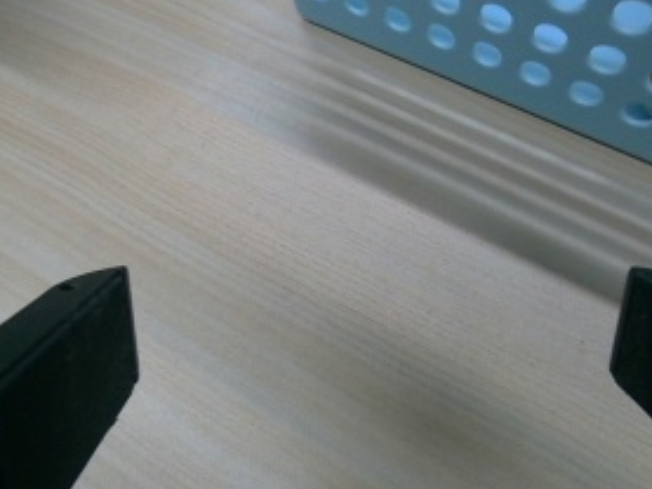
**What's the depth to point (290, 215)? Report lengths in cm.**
Looks like 17.0 cm.

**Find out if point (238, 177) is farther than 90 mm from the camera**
Yes

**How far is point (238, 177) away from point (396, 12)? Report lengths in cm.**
It's about 7.3 cm.

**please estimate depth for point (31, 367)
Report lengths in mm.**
That's 61 mm.

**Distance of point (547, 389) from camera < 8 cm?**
No

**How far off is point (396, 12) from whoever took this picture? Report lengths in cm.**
The camera is 15.7 cm from point (396, 12).

